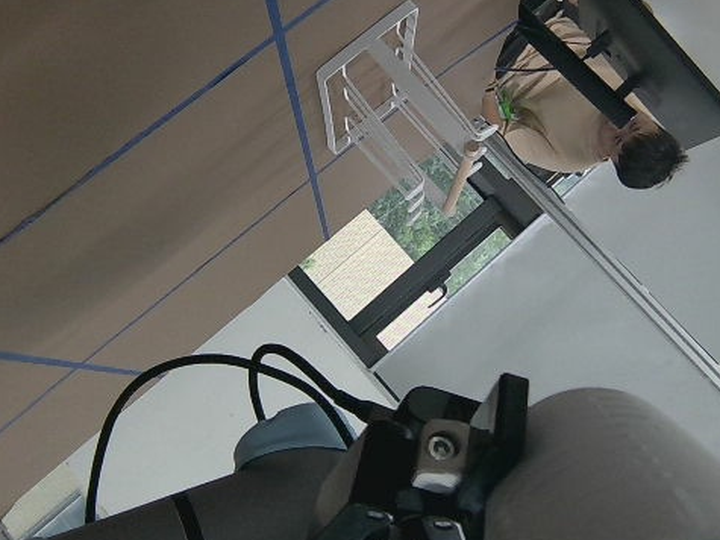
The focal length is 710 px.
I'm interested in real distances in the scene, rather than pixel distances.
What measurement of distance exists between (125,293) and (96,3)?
0.484 m

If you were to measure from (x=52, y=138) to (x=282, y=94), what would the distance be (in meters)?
0.257

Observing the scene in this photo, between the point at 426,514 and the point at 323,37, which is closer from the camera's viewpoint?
the point at 426,514

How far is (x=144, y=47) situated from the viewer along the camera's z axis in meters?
0.497

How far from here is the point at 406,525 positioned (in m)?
0.216

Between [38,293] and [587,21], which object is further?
[587,21]

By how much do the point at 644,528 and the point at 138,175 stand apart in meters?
0.589

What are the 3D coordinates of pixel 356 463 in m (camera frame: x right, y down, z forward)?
(-0.001, 0.052, 0.195)

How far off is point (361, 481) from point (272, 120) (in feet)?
1.981

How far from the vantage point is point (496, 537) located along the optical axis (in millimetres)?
161

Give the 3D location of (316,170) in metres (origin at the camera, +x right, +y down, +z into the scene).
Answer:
(-0.061, -0.138, 0.982)

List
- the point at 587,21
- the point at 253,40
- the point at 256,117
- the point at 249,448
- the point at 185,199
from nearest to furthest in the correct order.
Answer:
1. the point at 249,448
2. the point at 253,40
3. the point at 256,117
4. the point at 185,199
5. the point at 587,21

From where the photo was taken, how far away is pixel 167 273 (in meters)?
0.902

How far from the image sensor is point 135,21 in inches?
18.47

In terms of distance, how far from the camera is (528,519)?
0.151 m

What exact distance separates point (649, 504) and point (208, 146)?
617 millimetres

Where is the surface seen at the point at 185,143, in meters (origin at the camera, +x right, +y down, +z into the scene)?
(-0.159, -0.116, 0.655)

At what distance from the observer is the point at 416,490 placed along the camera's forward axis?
186mm

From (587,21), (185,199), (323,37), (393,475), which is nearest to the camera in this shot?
(393,475)

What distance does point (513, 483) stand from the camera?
0.170 m

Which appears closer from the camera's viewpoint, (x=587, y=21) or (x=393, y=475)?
(x=393, y=475)

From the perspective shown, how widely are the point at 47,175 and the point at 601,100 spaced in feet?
3.022

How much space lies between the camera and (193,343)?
1301 mm
